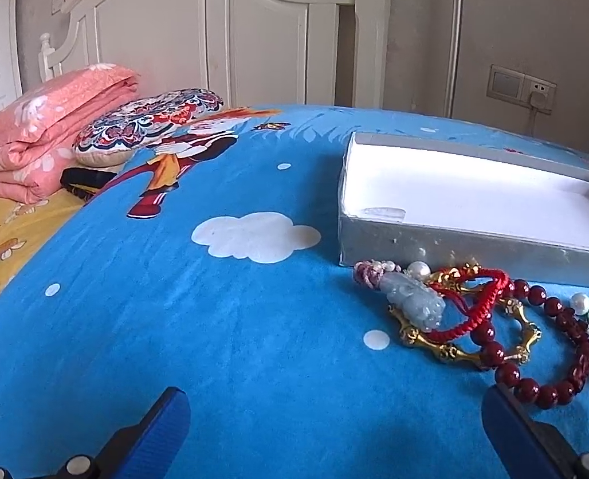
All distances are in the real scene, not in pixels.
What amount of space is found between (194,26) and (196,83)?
19.7 cm

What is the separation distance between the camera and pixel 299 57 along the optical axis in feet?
2.850

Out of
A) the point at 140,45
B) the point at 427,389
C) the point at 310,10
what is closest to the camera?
the point at 427,389

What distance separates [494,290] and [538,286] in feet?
0.162

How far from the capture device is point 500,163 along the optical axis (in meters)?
0.311

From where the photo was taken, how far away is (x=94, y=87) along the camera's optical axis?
935 mm

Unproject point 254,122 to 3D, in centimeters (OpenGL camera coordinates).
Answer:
(-5.8, 16.3, -47.2)

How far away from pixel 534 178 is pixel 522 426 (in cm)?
32.7

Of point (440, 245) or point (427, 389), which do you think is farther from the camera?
point (440, 245)

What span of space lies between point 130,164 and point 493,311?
0.396 m

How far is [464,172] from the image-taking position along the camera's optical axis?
1.026ft

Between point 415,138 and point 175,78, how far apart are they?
99.6cm

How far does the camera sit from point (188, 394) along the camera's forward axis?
14.1 cm

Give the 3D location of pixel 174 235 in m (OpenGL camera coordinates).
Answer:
(-0.089, 0.005, -0.251)

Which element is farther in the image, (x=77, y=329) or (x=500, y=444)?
(x=77, y=329)

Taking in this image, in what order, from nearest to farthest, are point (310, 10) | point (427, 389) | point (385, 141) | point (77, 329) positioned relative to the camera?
point (427, 389), point (77, 329), point (385, 141), point (310, 10)

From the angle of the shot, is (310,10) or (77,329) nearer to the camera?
(77,329)

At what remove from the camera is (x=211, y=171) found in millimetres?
347

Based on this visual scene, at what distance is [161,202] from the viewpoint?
0.298 m

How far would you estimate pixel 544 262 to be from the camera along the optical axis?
0.178 m

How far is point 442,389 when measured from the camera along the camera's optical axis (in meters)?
0.134

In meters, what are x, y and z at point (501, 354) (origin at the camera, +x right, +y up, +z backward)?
(0.088, -0.048, -0.127)

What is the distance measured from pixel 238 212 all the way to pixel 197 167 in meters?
0.121
